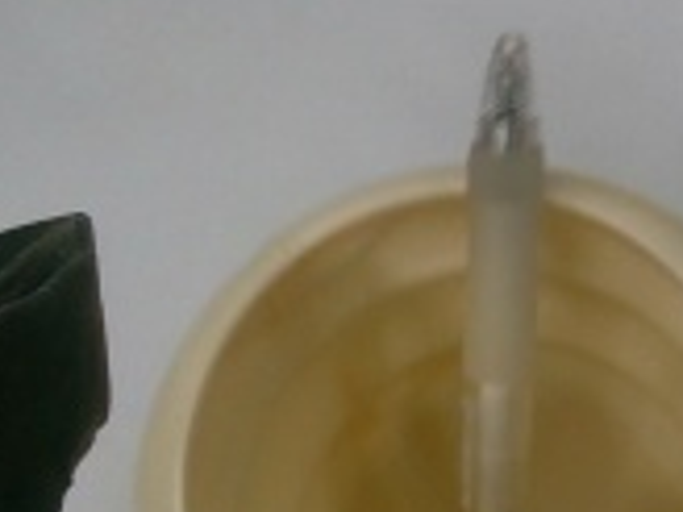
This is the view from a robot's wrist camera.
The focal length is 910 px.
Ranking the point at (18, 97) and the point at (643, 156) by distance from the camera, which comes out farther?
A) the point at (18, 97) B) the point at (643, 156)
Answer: A) the point at (18, 97)
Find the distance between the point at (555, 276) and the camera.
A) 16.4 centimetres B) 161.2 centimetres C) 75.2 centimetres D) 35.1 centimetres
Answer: A) 16.4 centimetres
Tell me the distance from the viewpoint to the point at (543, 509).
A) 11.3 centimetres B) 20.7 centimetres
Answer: B) 20.7 centimetres
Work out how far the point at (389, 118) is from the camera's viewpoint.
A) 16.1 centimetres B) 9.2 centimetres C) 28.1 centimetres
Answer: C) 28.1 centimetres
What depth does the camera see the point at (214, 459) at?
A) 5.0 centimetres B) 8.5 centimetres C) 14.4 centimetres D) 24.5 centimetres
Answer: C) 14.4 centimetres
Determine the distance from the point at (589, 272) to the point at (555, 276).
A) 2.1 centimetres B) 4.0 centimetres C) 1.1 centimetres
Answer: C) 1.1 centimetres
